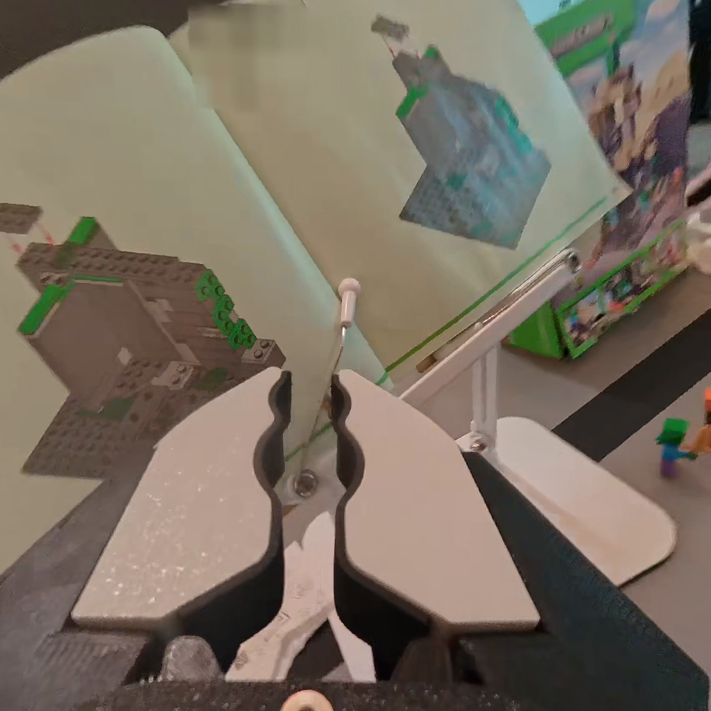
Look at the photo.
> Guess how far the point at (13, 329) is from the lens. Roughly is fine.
In this image, the depth of the point at (13, 329) is roughly 16 centimeters.
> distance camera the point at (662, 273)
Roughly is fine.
The point at (662, 273) has a depth from the camera of 50 centimeters.
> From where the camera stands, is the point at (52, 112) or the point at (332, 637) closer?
Between the point at (52, 112) and the point at (332, 637), the lens is nearest to the point at (52, 112).
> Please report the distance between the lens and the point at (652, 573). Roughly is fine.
The depth of the point at (652, 573) is 28 centimeters.
